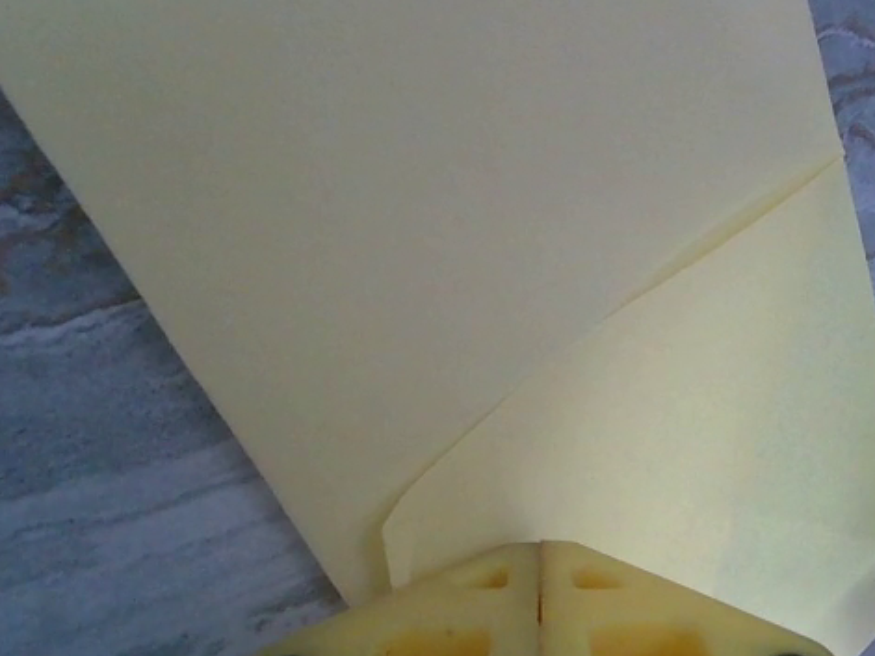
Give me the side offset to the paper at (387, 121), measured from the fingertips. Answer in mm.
left 16 millimetres

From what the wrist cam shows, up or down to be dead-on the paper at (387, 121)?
up

